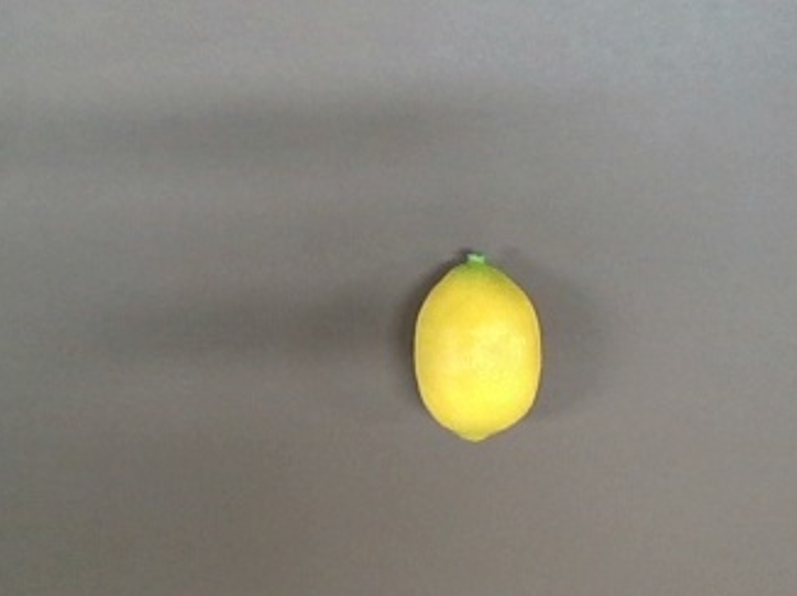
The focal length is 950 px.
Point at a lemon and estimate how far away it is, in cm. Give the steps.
Pixel: (477, 350)
Endpoints: (423, 299), (532, 407)
Size in pixels = sqrt((532 - 423)**2 + (407 - 299)**2) = 153 px
Actual size ~ 7.4 cm
Distance = focal length * actual size / size in pixels = 950 * 7.4 / 153 = 45.9 cm
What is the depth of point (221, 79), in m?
0.472
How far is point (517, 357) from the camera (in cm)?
44.5
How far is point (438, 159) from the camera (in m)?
0.477
